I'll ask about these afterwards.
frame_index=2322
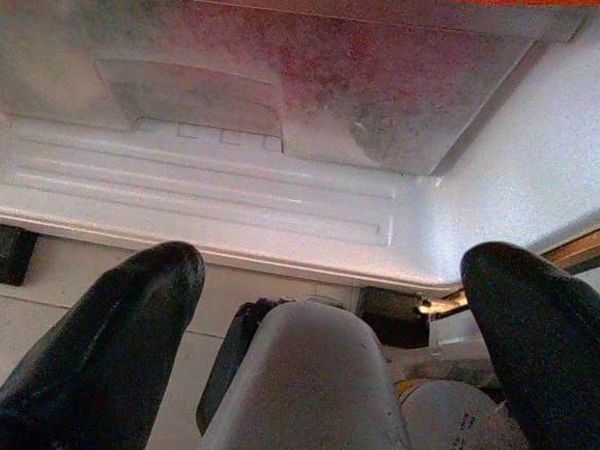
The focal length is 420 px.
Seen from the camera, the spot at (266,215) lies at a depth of 44.4 cm.
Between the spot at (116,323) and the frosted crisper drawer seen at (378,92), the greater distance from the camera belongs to the frosted crisper drawer seen at (378,92).
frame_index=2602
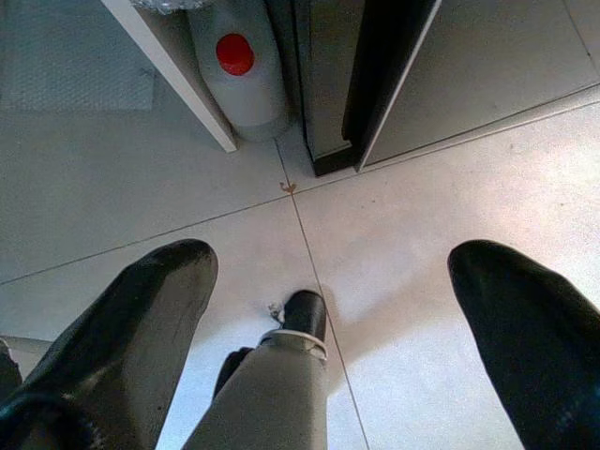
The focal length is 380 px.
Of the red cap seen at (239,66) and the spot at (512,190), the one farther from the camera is the spot at (512,190).
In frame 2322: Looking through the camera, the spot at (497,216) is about 33.3 cm away.
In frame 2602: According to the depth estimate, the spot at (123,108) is 69.1 cm from the camera.
